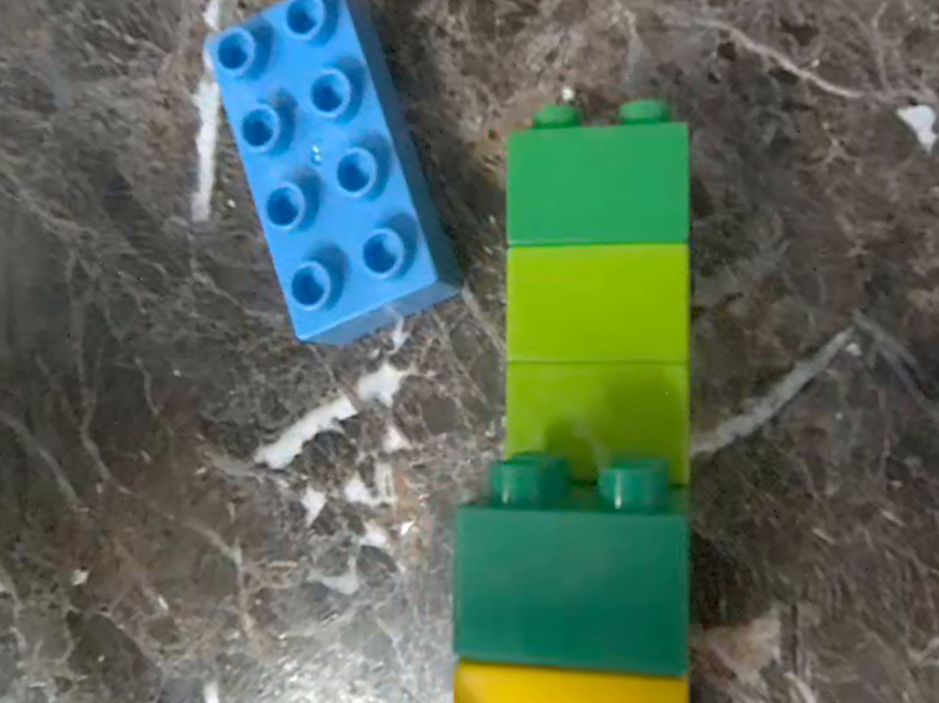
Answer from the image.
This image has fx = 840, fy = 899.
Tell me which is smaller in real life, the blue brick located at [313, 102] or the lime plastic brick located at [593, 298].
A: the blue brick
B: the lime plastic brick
B

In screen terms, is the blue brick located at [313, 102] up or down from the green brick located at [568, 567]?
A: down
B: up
B

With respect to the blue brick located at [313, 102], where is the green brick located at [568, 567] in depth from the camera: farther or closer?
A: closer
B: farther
A

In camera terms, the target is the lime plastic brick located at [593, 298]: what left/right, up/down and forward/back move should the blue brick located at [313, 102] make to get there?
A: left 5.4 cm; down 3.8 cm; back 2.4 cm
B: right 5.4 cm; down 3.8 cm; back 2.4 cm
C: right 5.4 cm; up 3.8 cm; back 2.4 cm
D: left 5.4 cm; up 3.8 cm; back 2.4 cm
B

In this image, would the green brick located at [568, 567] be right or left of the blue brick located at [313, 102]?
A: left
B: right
B

